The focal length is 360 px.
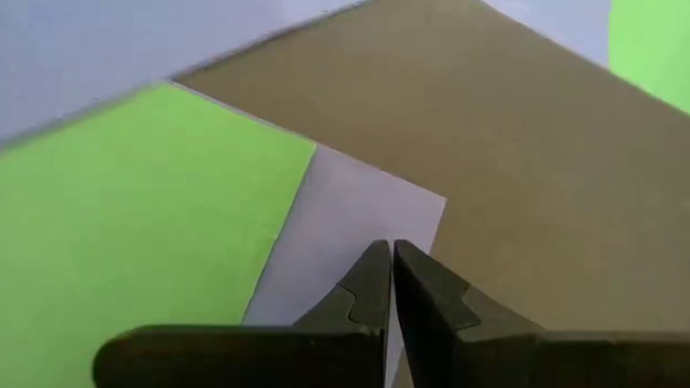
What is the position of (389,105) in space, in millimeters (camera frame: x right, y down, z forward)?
(16, -32, 128)

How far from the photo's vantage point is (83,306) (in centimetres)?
9.4

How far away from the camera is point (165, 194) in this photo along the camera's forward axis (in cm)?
10.5

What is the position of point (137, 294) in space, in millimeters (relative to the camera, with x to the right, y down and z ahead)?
(-57, 28, 97)

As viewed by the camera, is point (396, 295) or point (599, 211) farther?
point (599, 211)

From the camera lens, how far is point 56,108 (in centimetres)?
10.4

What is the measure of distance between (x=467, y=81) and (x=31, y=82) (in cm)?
14.3

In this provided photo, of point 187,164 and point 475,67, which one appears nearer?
point 187,164

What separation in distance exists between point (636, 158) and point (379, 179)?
11.4 cm

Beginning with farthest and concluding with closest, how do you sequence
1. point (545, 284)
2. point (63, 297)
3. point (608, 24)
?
point (608, 24), point (545, 284), point (63, 297)

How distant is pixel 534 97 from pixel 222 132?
0.395ft

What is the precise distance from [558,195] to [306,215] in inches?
3.78

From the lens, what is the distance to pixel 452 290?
0.230ft

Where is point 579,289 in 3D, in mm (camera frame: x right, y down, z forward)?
(85, 35, 128)

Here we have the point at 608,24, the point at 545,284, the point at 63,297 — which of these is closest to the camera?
the point at 63,297

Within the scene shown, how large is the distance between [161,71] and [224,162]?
0.036m

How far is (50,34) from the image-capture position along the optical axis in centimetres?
10.8

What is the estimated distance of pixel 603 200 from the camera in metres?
0.139

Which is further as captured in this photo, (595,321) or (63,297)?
(595,321)

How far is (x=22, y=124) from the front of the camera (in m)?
0.101

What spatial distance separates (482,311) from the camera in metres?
0.062

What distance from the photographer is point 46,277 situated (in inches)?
3.70

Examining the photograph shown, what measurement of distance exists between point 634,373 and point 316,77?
113 mm
